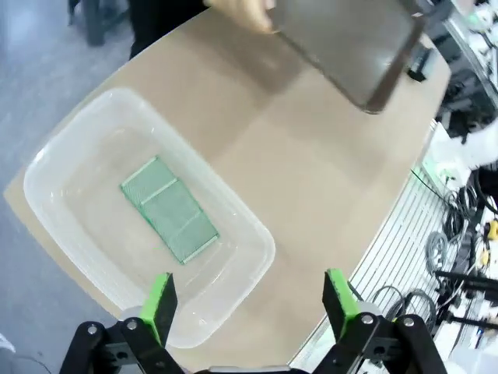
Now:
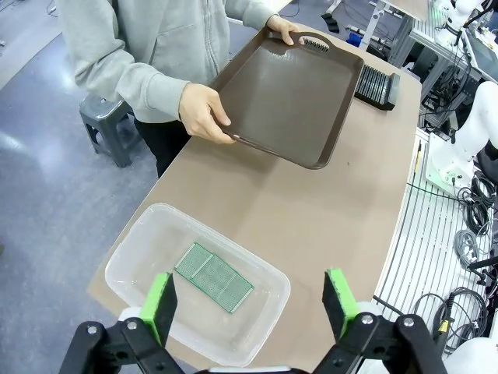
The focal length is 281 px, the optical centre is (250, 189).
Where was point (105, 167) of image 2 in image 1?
[74, 42]
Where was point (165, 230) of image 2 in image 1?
[121, 130]
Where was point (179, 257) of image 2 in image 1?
[130, 172]
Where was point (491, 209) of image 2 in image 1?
[466, 222]
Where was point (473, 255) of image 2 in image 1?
[439, 260]
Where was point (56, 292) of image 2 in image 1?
out of view
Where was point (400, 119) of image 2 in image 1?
[424, 96]
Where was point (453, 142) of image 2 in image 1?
[462, 143]
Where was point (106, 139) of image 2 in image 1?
[85, 10]
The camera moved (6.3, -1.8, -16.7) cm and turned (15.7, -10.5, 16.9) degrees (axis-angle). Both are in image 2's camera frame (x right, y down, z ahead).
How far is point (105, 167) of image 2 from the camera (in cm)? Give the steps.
Same point in image 1: (74, 42)
Lens distortion: too large to triangulate
Depth ≈ 164.7 cm
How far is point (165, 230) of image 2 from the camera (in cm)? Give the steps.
Same point in image 1: (121, 130)
Lens distortion: too large to triangulate
Depth ≈ 61.9 cm
